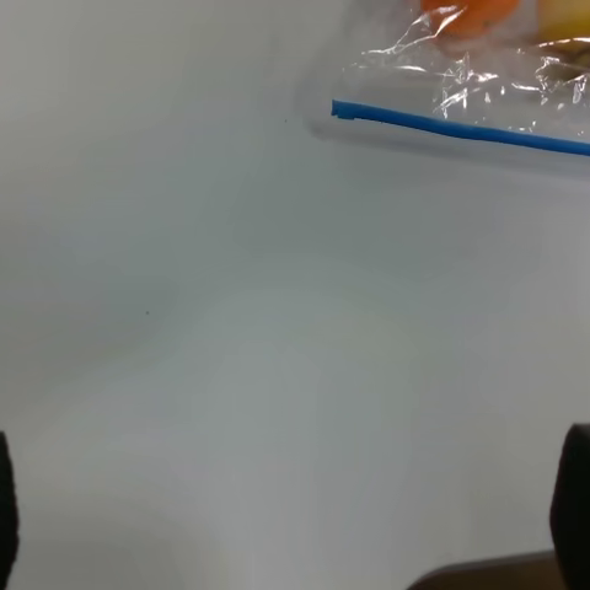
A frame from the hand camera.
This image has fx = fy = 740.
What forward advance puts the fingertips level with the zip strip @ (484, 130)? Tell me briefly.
About 36.8 centimetres.
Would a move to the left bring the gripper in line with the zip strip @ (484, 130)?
no
